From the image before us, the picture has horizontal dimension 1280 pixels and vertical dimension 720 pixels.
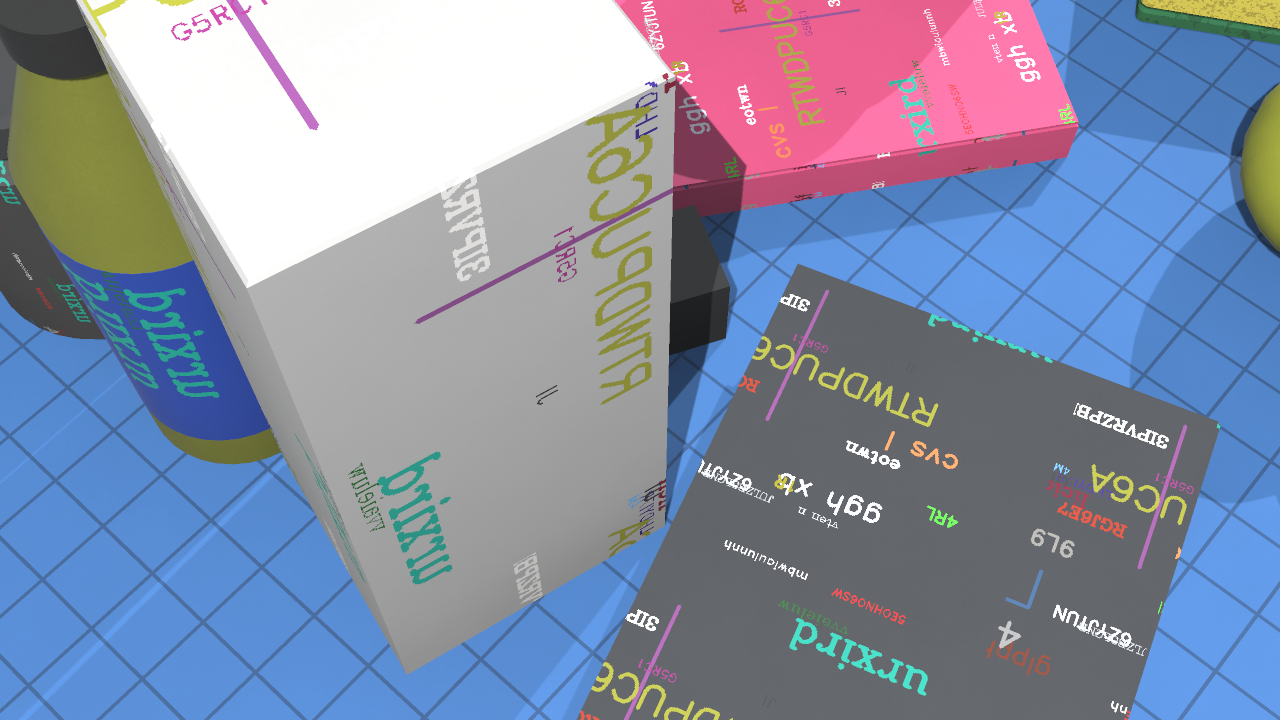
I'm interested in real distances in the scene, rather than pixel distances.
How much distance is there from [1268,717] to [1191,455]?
69 millimetres

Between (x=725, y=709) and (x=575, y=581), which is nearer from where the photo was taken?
(x=725, y=709)

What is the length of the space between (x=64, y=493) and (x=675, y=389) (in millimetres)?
171

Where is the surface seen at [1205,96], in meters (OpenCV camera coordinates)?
(0.178, -0.083, 0.505)

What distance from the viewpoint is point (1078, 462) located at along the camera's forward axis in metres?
0.418

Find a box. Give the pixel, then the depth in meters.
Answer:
(429, 272), 0.273 meters

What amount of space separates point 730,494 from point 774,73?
145 millimetres

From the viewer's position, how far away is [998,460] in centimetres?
41.9

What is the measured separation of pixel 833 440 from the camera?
42.2 centimetres

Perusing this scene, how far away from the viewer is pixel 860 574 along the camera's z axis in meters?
0.403

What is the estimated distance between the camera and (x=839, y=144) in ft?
1.563

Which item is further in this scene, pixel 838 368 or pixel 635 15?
pixel 635 15

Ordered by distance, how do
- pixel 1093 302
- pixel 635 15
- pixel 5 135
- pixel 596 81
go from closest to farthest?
pixel 596 81 < pixel 5 135 < pixel 1093 302 < pixel 635 15

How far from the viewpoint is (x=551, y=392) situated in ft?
1.096

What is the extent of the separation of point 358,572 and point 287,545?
6.3 cm

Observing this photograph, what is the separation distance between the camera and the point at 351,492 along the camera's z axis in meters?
0.319

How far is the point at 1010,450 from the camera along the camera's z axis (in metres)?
0.420

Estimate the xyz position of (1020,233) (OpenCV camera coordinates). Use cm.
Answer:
(11.4, -3.8, 48.0)
